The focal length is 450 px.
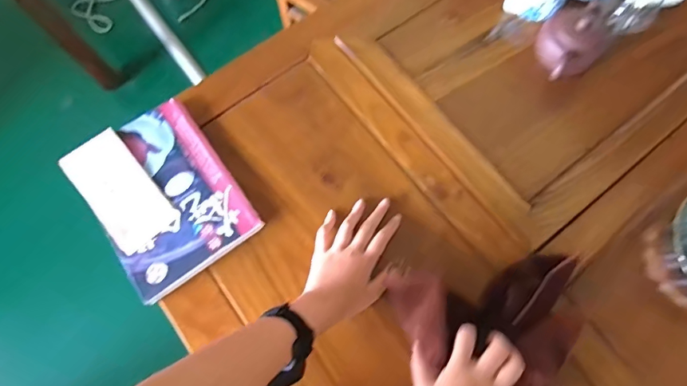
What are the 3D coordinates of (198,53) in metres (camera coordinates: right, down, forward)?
(-0.571, -0.556, 1.775)

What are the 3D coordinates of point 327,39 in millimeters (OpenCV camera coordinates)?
(-24, -238, 683)

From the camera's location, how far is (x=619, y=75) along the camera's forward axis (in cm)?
64.7

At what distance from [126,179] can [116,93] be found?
1116 mm

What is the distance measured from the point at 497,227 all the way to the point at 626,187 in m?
0.195

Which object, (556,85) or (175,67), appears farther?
(175,67)

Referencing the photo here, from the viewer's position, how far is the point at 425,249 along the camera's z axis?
0.591 metres

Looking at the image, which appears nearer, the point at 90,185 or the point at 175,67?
the point at 90,185

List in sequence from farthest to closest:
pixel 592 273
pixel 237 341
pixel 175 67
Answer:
pixel 175 67 > pixel 592 273 > pixel 237 341

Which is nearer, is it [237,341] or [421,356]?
[237,341]

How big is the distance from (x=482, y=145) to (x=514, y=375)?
0.994 ft

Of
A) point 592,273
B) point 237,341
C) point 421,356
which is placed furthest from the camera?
point 592,273

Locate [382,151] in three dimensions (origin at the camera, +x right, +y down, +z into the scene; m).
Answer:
(0.057, -0.060, 0.640)

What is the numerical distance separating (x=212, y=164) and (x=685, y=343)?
0.651 meters

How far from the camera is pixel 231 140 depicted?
65.2 centimetres

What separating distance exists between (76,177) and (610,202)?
72.7 centimetres

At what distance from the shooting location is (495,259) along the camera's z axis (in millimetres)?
585

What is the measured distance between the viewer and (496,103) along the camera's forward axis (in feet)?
2.140

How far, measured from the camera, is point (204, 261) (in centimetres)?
59.2

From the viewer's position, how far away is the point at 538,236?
23.31 inches

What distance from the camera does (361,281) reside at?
554 mm

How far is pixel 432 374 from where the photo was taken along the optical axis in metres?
0.508

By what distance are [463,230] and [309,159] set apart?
9.16 inches
